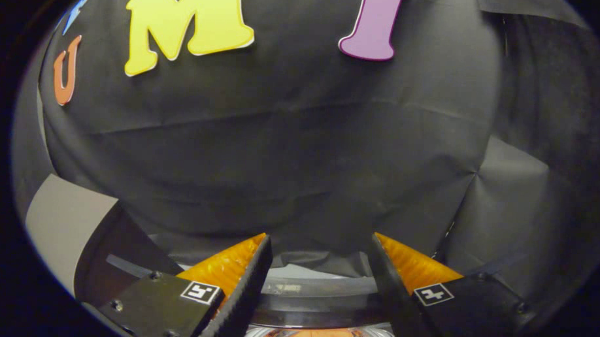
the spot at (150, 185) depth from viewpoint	61.1 cm
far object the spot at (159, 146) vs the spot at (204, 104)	the spot at (159, 146)
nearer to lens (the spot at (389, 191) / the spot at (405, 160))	the spot at (405, 160)
